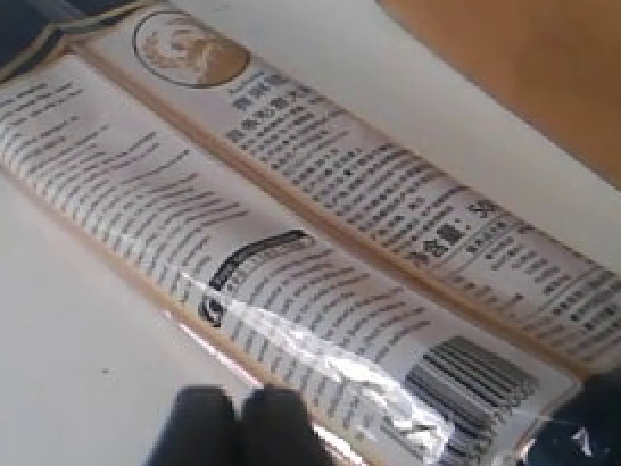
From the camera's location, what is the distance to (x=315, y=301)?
266mm

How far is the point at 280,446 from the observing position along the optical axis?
0.333 feet

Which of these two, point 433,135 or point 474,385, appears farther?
point 433,135

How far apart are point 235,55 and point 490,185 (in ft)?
0.285

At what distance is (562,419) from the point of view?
0.772 feet

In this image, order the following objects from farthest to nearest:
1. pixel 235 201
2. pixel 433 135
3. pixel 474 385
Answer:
pixel 433 135, pixel 235 201, pixel 474 385

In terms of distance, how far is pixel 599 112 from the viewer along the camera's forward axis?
0.317 meters

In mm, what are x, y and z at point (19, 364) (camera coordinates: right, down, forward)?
(-77, 35, 295)

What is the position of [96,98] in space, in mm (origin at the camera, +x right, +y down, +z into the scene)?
(-64, -40, 330)

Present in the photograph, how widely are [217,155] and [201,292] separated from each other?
5.0 centimetres

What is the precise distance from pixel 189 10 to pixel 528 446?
0.764 feet

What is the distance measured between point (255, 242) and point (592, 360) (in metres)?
0.085

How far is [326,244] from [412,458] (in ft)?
0.206

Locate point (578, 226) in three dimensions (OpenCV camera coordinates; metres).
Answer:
(0.075, -0.002, 0.322)

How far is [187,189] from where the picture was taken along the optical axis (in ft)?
0.985

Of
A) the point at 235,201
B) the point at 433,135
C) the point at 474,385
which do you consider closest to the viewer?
the point at 474,385

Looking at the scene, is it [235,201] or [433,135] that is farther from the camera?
[433,135]

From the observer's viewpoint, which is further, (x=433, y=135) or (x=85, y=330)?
(x=433, y=135)

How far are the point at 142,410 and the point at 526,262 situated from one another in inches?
4.02

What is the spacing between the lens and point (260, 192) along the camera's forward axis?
298 mm

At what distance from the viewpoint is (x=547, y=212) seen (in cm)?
32.7

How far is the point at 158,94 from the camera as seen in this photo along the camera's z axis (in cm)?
33.1

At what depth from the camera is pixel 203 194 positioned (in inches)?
11.74
